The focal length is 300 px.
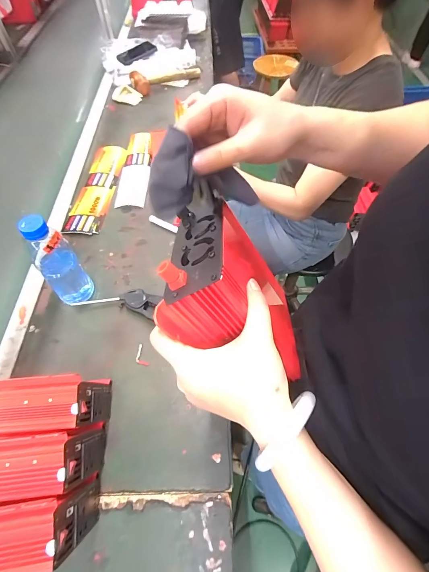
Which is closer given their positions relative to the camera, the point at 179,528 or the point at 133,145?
the point at 179,528

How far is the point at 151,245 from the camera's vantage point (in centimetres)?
71.6

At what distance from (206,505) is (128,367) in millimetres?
253

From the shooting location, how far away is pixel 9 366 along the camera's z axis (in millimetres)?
552

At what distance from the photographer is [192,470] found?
472mm

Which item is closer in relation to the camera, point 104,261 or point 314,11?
point 314,11

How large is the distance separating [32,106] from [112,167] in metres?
0.446

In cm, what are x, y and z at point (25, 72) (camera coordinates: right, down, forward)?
(-65.8, -74.3, 104.3)

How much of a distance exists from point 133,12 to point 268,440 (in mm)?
1837

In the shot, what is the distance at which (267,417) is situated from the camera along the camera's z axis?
232 millimetres

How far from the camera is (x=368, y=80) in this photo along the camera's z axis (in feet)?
1.853

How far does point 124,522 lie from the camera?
435mm

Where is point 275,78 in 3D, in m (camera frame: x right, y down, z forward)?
(0.339, -1.148, 1.655)

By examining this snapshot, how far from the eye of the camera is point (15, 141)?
94.0 cm

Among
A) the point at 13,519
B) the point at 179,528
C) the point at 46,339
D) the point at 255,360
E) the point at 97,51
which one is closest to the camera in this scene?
the point at 255,360

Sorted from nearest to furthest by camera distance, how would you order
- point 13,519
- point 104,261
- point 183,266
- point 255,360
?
point 255,360
point 183,266
point 13,519
point 104,261

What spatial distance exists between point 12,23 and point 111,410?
1661 millimetres

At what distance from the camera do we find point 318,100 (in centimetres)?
67.1

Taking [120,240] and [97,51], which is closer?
[120,240]

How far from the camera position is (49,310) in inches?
23.99

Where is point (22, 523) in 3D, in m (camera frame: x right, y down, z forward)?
(-0.203, 0.251, 0.317)

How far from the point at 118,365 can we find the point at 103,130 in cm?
73.5

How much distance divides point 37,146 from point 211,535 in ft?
3.696
